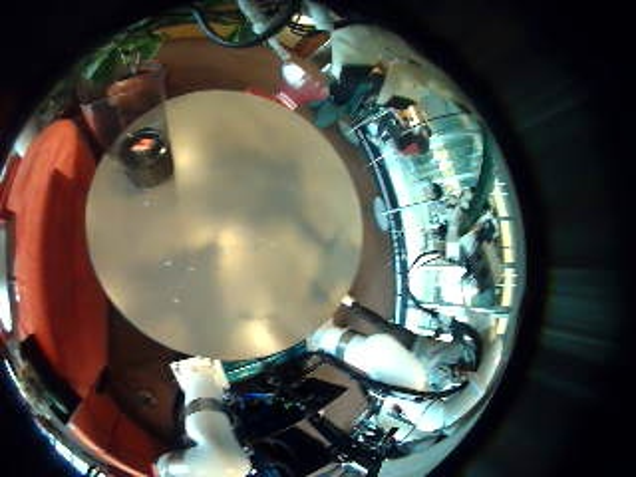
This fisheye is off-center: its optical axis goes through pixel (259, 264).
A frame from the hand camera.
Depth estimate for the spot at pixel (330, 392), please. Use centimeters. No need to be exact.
Roughly 37 centimeters
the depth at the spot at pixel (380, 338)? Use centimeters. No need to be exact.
Roughly 26 centimeters
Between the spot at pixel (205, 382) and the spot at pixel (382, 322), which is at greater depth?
The spot at pixel (382, 322)
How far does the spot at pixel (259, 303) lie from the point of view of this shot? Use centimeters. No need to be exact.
Roughly 36 centimeters
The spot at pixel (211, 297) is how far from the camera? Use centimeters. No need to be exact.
Roughly 32 centimeters
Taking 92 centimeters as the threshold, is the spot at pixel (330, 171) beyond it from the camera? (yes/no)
No
